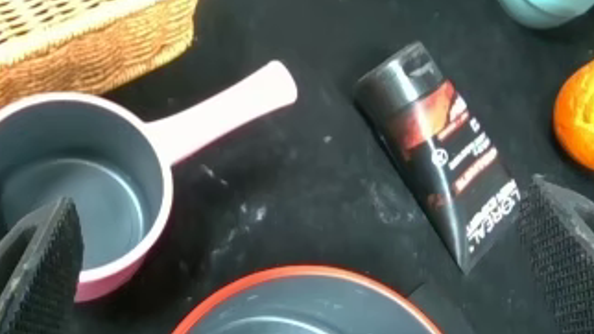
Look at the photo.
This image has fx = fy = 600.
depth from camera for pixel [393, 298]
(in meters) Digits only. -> 0.260
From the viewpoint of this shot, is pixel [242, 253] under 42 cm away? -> Yes.
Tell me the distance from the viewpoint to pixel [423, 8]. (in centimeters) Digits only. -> 44.1
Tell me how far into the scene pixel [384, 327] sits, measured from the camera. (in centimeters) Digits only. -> 27.7
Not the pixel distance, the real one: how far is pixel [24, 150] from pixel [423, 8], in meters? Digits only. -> 0.291
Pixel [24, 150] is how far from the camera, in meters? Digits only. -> 0.279
